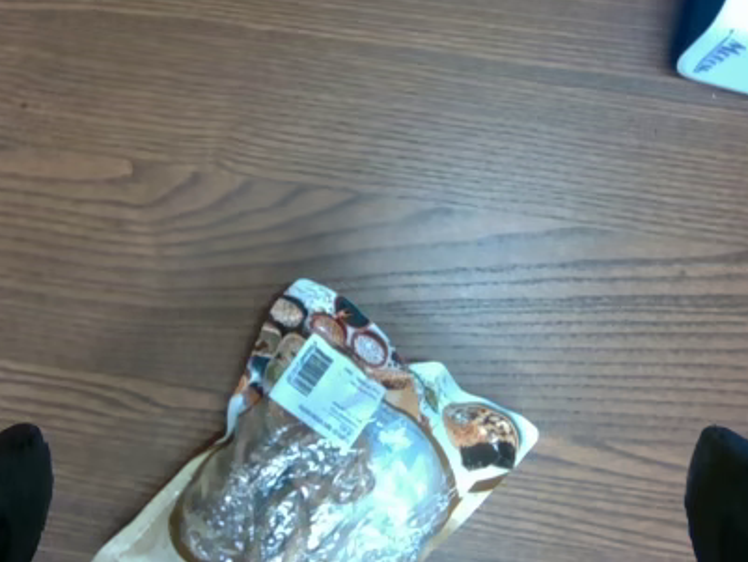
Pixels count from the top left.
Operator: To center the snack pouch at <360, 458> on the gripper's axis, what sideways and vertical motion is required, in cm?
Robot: It's 0.1 centimetres left and 15.5 centimetres down in the gripper's frame.
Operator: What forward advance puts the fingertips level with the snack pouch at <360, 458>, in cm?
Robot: Around 15.4 centimetres to go.
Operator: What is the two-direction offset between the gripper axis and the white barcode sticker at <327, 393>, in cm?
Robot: It's 1.8 centimetres left and 12.9 centimetres down.
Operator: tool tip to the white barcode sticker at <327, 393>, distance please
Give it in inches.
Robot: Looks like 8.5 inches.
